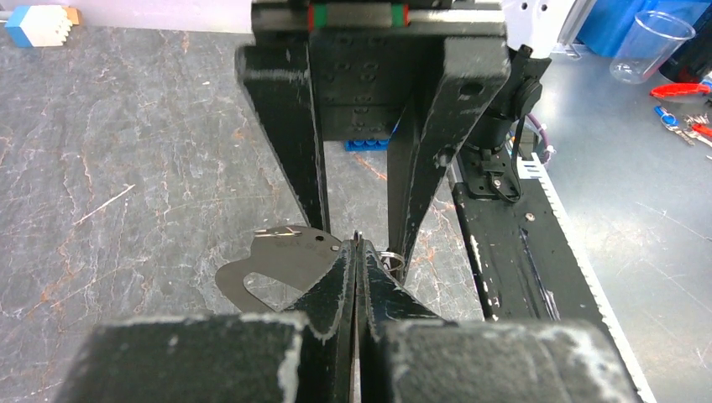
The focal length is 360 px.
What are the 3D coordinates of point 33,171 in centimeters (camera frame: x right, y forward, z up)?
(-36.9, 40.5, 3.5)

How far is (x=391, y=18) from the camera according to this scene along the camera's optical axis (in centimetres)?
10.6

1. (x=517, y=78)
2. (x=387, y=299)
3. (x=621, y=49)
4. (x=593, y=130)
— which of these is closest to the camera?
(x=387, y=299)

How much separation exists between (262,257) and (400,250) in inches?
2.52

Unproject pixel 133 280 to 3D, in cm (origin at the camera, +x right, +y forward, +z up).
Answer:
(-21.5, 33.9, -7.3)

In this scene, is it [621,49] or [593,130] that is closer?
[593,130]

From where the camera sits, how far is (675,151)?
0.53 metres

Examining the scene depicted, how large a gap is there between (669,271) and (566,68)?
15.86 inches

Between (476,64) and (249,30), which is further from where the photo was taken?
(249,30)

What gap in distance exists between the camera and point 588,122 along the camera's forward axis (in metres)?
0.55

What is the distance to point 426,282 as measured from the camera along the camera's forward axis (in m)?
0.36

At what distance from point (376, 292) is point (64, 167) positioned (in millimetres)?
473

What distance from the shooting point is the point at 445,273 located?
37.4 centimetres

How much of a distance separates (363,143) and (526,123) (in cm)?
25.0

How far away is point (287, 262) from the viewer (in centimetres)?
16.5

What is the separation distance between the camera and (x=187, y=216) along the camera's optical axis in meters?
0.39

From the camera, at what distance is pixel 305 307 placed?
0.275 feet
